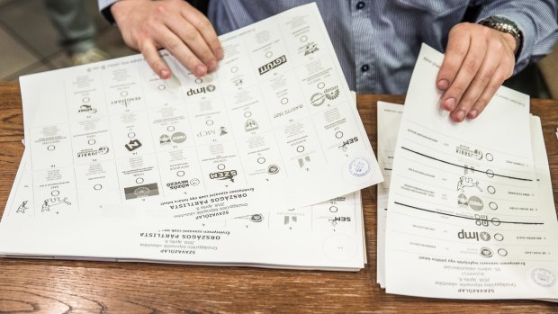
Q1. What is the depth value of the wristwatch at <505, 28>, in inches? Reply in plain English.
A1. 36.0 inches or so.

